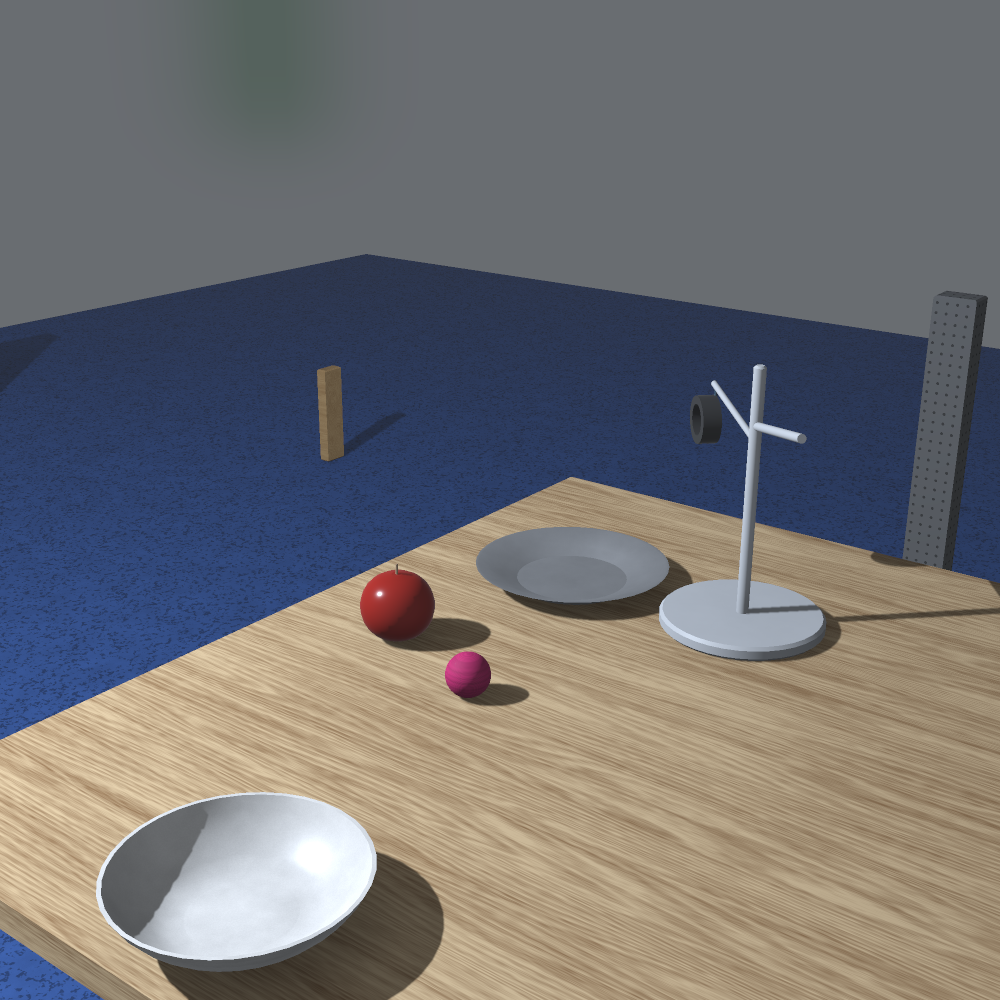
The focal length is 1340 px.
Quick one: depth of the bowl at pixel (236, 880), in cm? 91cm
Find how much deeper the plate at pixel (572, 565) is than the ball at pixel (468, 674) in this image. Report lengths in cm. 28cm
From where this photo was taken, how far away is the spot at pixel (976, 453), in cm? 417cm
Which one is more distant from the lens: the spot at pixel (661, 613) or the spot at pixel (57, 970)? The spot at pixel (57, 970)
